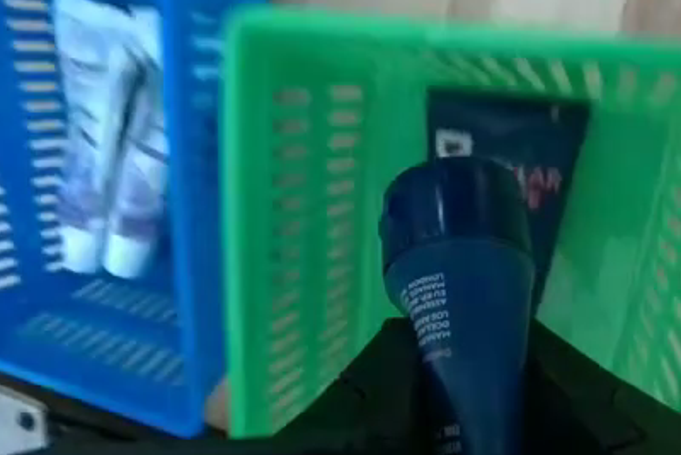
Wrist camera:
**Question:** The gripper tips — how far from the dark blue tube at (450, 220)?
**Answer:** 3 cm

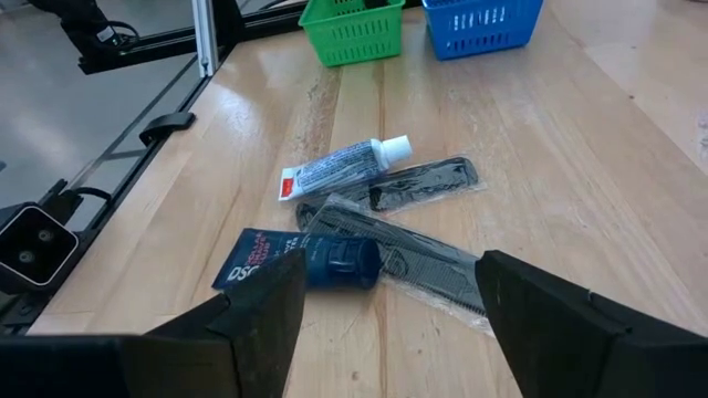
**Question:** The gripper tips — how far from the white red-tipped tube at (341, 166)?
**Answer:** 15 cm

